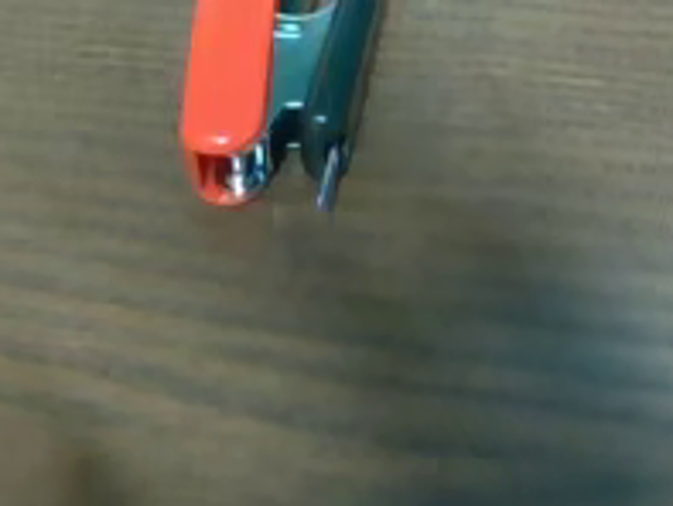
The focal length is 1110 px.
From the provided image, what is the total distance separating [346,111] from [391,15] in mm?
32

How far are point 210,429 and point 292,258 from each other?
35 millimetres

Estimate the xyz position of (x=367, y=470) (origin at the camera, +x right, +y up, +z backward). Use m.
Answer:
(0.004, -0.036, -0.188)

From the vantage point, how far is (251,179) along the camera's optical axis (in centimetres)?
20.5

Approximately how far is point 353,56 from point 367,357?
0.190ft

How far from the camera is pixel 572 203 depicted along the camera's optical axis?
0.211m

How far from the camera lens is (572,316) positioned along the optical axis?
0.201m

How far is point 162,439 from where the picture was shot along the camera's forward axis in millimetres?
191

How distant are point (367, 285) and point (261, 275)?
19mm

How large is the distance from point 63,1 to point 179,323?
82 millimetres

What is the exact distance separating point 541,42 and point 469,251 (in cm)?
5.0

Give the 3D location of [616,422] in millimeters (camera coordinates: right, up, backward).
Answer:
(46, -28, -192)

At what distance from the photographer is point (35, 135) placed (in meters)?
0.220

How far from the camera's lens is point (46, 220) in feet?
0.692

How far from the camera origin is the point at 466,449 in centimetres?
19.0

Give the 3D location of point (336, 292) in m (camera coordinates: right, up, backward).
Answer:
(-0.001, -0.007, -0.203)

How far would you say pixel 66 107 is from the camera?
223mm

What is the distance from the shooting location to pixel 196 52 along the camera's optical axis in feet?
0.650
